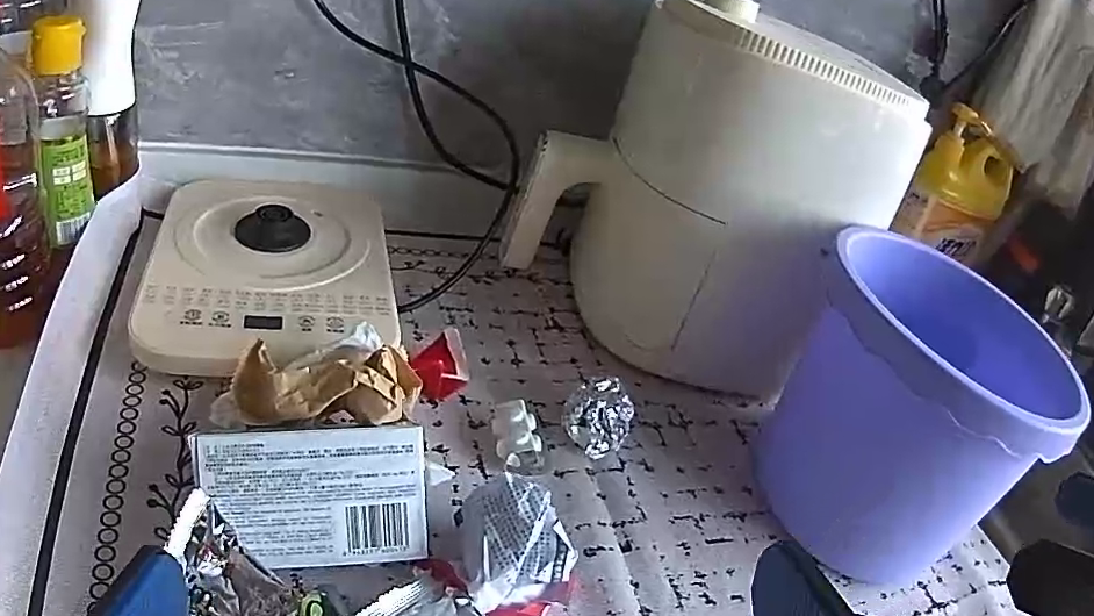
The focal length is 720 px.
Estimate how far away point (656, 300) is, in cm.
46.9
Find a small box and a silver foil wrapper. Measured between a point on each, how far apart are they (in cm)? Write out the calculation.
Small box: at (302, 495), depth ≈ 31.1 cm
Silver foil wrapper: at (598, 416), depth ≈ 41.4 cm
Difference across the image ≈ 15.3 cm
Depth difference = 41.4 − 31.1 = 10.3 cm
Straight-line distance = √(difference across the image² + depth difference²) = √(15.3² + 10.3²) = 18.4 cm
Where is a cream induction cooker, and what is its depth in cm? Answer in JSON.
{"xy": [282, 264], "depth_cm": 48.0}
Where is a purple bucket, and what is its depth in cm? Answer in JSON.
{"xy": [921, 400], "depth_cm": 30.1}
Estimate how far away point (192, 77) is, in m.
0.51
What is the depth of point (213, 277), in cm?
45.2
